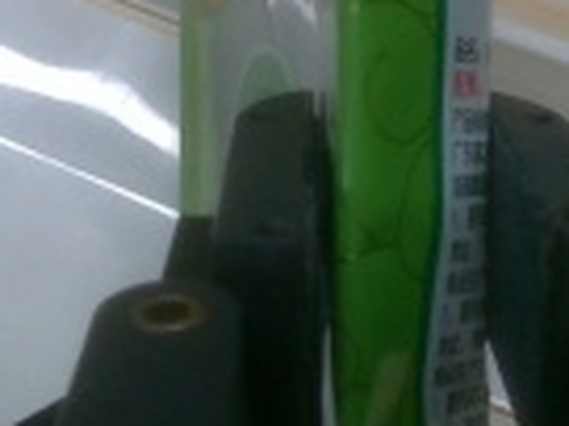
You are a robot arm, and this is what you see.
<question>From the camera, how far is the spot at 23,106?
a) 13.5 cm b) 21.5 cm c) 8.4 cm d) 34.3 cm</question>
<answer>b) 21.5 cm</answer>
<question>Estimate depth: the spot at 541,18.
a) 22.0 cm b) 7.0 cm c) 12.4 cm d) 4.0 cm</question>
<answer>a) 22.0 cm</answer>
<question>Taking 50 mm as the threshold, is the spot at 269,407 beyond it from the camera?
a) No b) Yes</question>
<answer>b) Yes</answer>
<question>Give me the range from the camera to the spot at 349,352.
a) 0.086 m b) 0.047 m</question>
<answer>a) 0.086 m</answer>
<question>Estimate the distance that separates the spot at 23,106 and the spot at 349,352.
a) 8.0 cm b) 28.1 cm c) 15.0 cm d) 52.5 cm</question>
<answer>c) 15.0 cm</answer>
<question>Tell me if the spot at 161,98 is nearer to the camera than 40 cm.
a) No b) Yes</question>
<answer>b) Yes</answer>
